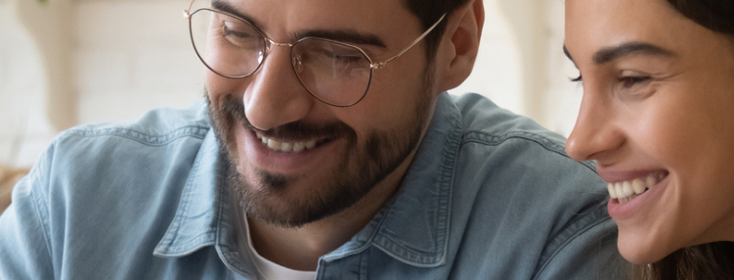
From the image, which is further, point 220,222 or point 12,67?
point 12,67

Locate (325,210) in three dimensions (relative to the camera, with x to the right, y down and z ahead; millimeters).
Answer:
(-37, 64, 1096)

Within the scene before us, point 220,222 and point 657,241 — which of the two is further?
point 220,222

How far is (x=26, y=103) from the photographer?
6.58ft

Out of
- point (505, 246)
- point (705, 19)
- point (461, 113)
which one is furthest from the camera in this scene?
point (461, 113)

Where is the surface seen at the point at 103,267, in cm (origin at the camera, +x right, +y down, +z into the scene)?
(-25, 12, 112)

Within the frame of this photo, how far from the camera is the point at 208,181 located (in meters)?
1.15

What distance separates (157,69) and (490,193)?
3.23 feet

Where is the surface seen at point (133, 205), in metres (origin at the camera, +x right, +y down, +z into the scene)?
(-0.23, 0.06, 1.16)

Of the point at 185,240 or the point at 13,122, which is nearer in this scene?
the point at 185,240

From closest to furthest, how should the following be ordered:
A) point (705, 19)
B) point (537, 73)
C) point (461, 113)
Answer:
point (705, 19) → point (461, 113) → point (537, 73)

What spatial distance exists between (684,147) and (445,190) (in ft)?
1.07

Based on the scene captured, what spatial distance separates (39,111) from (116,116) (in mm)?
134

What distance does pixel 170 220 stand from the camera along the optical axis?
45.7 inches

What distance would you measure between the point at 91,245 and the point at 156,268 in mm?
67

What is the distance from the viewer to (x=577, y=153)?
2.98ft

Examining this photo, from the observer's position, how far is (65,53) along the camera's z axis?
1960 millimetres

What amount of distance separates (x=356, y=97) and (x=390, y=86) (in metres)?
0.04

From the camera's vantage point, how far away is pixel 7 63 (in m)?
2.01

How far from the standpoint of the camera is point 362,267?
3.63 feet

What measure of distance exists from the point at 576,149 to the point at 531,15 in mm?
924

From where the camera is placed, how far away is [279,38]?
1.04m

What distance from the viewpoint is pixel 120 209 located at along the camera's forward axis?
1.16 meters
